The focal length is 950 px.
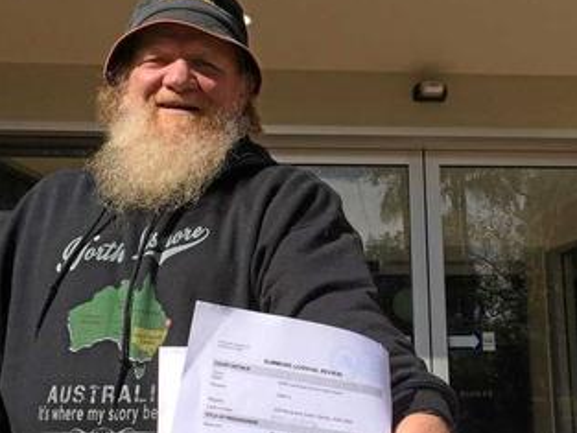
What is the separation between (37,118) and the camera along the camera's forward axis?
16.3ft

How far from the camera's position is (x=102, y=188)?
59.3 inches

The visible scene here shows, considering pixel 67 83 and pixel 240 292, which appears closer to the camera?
pixel 240 292

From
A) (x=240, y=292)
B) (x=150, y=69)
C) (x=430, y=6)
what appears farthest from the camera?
(x=430, y=6)

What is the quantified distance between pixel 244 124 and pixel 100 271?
360 mm

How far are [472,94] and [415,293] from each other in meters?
1.11

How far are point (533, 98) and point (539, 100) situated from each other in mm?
32

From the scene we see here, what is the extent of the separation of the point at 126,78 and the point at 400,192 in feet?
12.0

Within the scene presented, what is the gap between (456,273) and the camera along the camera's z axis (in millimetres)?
5056

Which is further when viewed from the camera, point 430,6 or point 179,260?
point 430,6

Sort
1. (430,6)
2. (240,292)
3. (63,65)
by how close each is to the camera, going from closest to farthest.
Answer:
(240,292) → (430,6) → (63,65)

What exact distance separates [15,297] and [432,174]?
12.8 ft

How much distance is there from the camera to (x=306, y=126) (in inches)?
196

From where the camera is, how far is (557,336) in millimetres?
5121

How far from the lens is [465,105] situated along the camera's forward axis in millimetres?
5018

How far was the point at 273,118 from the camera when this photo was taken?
4977 millimetres

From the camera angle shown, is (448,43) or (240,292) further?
(448,43)

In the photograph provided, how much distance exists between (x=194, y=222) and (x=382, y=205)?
150 inches

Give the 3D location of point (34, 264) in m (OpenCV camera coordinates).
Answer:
(-0.37, 0.07, 1.42)

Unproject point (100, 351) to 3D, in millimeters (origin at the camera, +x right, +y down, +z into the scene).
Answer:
(-244, 177, 1277)

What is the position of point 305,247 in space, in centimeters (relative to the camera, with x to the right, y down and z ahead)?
(2, 4, 127)

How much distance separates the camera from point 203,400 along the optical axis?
3.42ft

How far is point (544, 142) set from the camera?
202 inches
